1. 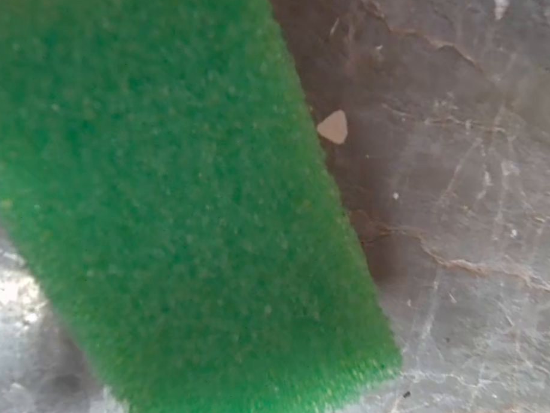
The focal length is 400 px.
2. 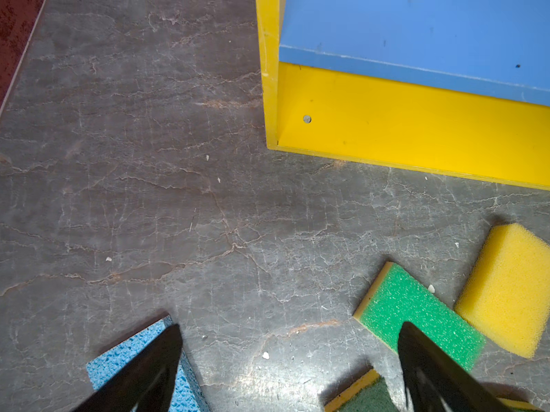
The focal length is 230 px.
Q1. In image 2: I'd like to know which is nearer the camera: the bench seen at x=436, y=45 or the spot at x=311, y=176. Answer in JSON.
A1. {"estimate": "bench seen at x=436, y=45"}

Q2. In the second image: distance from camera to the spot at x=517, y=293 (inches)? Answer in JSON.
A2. {"estimate_in": 8.8}

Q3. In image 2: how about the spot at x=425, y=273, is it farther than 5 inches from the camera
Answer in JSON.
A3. {"estimate": true}

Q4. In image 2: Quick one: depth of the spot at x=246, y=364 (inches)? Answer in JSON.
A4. {"estimate_in": 9.3}

